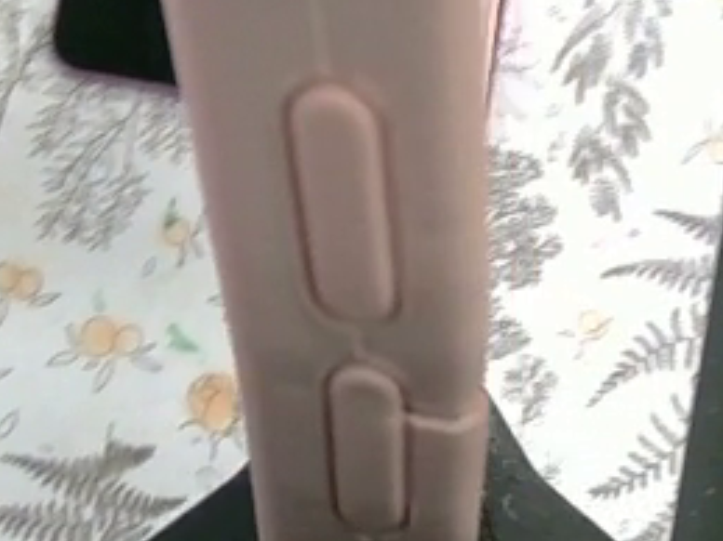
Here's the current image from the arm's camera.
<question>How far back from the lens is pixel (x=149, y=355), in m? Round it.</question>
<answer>Roughly 0.36 m from the viewpoint.</answer>
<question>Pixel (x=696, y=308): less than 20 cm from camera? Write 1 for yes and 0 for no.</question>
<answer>0</answer>
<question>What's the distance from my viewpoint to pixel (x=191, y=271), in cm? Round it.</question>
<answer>It's roughly 36 cm from the lens.</answer>
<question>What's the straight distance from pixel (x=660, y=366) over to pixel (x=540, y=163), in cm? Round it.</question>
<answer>Best guess: 8 cm.</answer>
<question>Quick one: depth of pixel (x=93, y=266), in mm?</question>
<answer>Close to 364 mm.</answer>
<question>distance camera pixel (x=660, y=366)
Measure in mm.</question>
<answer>It's 358 mm away.</answer>
